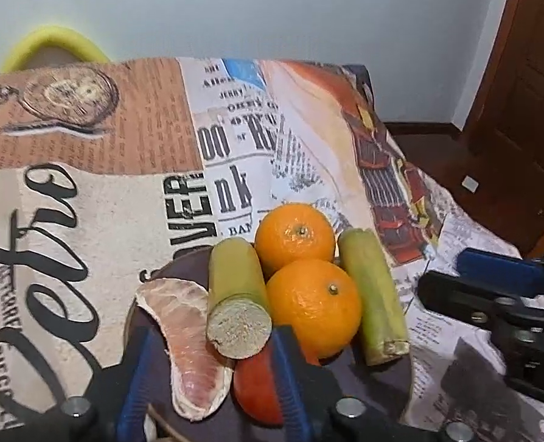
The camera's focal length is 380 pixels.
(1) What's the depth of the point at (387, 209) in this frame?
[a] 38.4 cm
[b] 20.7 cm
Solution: a
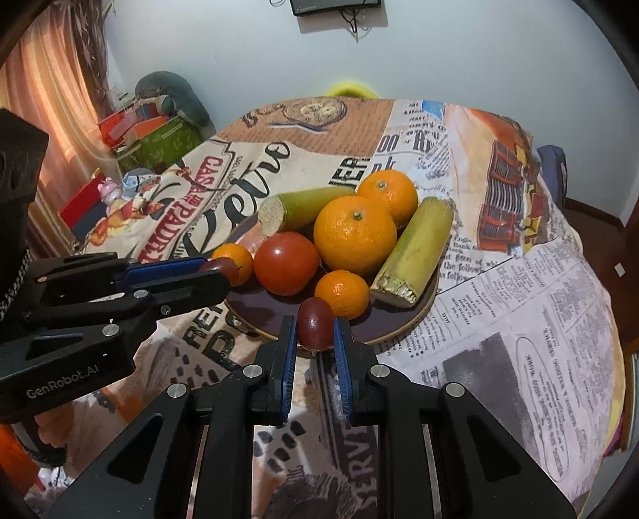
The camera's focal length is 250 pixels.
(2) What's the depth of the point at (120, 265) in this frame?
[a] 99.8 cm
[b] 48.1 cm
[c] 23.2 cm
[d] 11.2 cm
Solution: d
